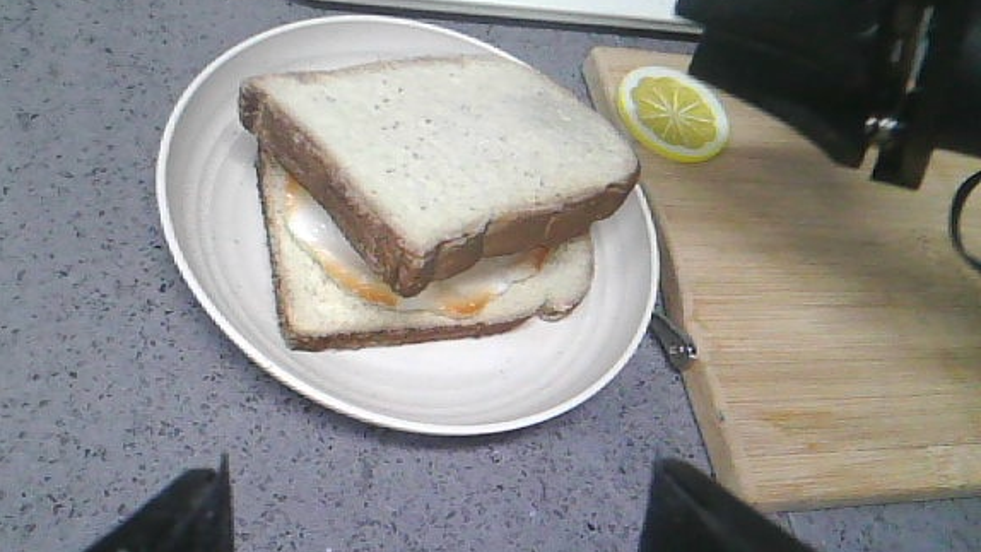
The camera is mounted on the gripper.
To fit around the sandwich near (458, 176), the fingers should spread 5.8 inches.
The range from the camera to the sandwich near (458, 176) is 11.5 inches.
